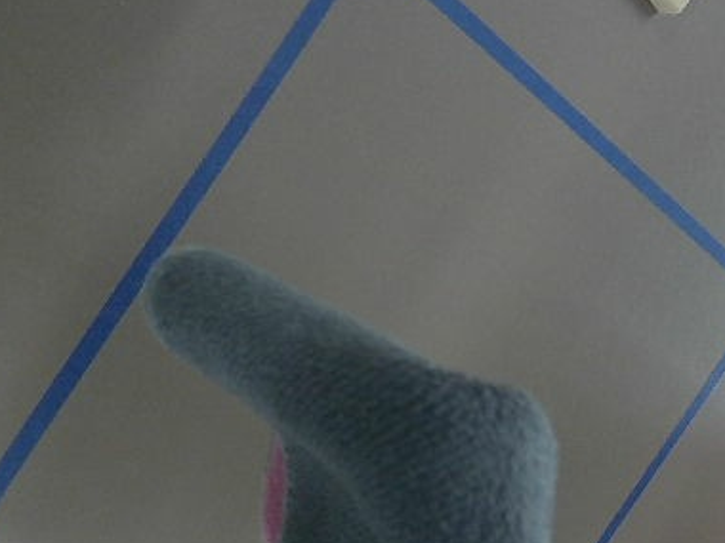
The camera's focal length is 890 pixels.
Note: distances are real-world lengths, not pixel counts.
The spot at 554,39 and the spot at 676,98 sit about 9.9 cm from each other.
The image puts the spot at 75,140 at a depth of 38.6 cm.
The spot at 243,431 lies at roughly 46.7 cm from the camera.
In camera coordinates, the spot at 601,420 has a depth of 57.9 cm.
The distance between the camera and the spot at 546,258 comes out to 51.3 cm.
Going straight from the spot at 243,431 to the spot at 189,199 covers 12.9 cm.
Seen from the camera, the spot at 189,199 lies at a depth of 41.4 cm.
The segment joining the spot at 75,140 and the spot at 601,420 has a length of 37.3 cm.
